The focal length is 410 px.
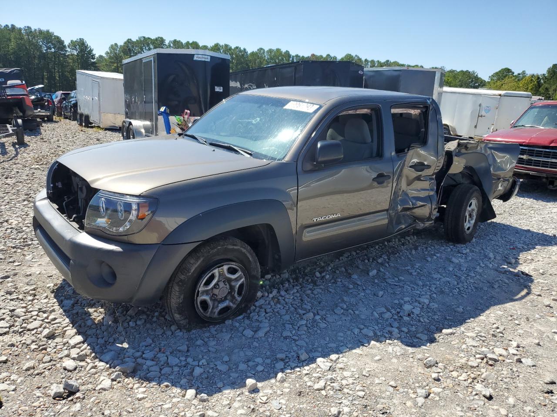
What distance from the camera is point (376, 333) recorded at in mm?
3430

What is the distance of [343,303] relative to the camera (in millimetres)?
3867

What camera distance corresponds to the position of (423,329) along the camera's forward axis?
139 inches

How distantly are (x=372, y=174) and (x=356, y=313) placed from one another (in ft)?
4.36

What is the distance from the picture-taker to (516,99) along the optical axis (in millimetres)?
18359

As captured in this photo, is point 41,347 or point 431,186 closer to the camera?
point 41,347

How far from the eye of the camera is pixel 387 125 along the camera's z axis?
4191 mm

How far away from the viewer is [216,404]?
2.56m

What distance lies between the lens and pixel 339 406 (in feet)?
8.52

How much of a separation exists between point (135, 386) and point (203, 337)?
2.15 feet

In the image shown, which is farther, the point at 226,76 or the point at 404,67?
the point at 404,67

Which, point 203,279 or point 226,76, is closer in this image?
point 203,279

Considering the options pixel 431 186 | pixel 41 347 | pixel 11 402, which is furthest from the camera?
pixel 431 186

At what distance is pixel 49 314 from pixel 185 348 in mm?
1235

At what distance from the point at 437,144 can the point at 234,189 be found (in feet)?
9.09

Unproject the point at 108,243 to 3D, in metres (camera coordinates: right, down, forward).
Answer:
(-1.16, 0.24, 2.83)

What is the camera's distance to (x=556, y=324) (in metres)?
3.75

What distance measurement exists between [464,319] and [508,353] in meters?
0.52

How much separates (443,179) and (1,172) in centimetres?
827

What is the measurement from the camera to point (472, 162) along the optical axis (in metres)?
5.57

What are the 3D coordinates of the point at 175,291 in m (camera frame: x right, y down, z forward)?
(-0.76, 0.61, 3.03)

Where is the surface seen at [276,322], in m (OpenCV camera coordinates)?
(-0.02, 0.96, 3.49)

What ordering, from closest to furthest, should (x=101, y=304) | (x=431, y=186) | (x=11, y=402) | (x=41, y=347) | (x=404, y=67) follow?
(x=11, y=402)
(x=41, y=347)
(x=101, y=304)
(x=431, y=186)
(x=404, y=67)
